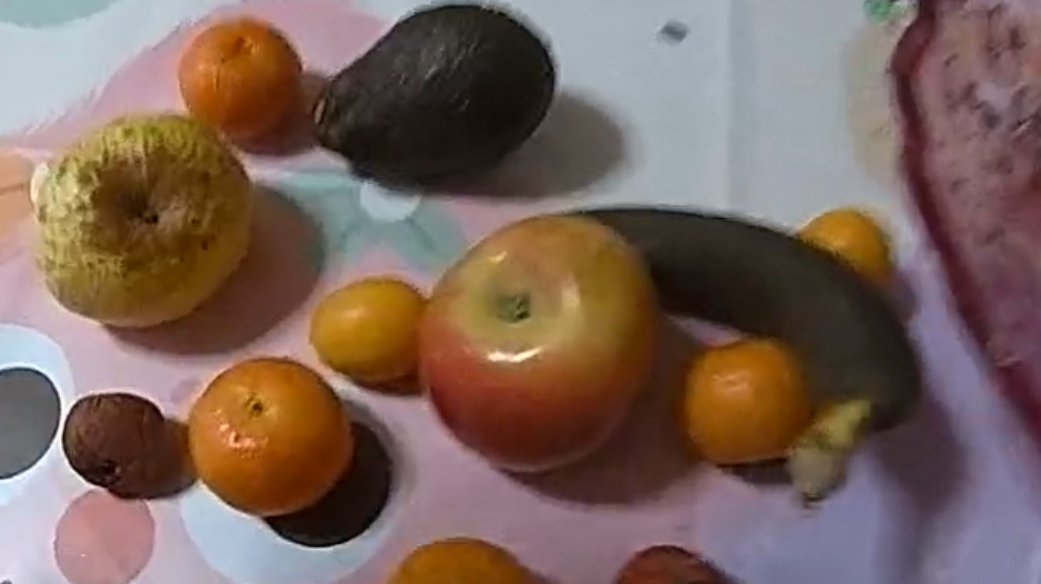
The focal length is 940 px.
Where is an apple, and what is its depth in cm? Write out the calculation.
Location: (538, 337)
Edge pixels: (451, 433), (636, 249)
Size in pixels = sqrt((636 - 451)**2 + (433 - 249)**2) = 261 px
Physical size ~ 6.7 cm
Distance = focal length * physical size / size in pixels = 940 * 6.7 / 261 = 24.1 cm
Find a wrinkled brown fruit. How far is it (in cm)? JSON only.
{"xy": [120, 445], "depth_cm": 26.4}
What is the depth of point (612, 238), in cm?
23.7
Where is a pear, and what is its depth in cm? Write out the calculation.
Location: (144, 238)
Edge pixels: (35, 227), (253, 215)
Size in pixels = sqrt((253 - 35)**2 + (227 - 215)**2) = 218 px
Physical size ~ 6.7 cm
Distance = focal length * physical size / size in pixels = 940 * 6.7 / 218 = 28.9 cm
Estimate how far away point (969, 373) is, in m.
0.267
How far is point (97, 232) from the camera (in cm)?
26.0
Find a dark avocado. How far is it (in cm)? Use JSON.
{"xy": [439, 92], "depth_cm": 28.1}
